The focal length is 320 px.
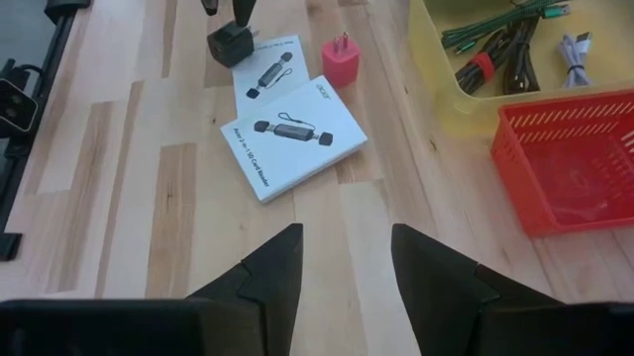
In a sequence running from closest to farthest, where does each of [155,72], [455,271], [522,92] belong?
1. [455,271]
2. [522,92]
3. [155,72]

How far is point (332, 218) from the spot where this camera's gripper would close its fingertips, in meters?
0.186

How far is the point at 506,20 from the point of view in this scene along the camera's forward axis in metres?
0.365

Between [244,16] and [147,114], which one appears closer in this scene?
[244,16]

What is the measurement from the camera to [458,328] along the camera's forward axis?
0.218 feet

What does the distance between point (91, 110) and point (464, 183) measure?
0.410m

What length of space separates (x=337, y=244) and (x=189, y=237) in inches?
5.25

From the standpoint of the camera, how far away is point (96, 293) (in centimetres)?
27.2

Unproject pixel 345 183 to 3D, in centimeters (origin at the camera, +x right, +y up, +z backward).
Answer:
(2.6, -0.3, -31.0)

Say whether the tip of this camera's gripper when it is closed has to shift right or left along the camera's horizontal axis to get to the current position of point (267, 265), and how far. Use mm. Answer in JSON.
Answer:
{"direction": "left", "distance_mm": 22}

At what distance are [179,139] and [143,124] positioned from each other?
51mm

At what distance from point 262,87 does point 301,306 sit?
225 millimetres

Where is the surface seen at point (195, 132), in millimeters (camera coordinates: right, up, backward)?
(-131, 52, -345)

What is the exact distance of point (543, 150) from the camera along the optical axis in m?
0.314

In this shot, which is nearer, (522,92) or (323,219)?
(323,219)

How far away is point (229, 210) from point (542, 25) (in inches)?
16.94

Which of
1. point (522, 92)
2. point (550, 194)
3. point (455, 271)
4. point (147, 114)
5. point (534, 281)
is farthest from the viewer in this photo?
point (147, 114)

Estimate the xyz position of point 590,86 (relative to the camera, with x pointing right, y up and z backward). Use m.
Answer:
(0.231, 0.079, -0.270)

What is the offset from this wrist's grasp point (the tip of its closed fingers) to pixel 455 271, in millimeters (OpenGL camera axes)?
(20, -2, 38)

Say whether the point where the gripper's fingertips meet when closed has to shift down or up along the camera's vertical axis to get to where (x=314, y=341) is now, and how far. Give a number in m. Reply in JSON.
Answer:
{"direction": "down", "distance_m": 0.107}

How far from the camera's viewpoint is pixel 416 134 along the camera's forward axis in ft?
1.089

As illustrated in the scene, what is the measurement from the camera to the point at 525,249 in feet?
0.898

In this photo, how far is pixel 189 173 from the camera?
1.054ft

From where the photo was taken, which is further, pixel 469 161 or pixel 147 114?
pixel 147 114

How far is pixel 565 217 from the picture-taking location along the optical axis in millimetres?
284

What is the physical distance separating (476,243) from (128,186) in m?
0.332

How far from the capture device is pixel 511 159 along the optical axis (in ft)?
0.881
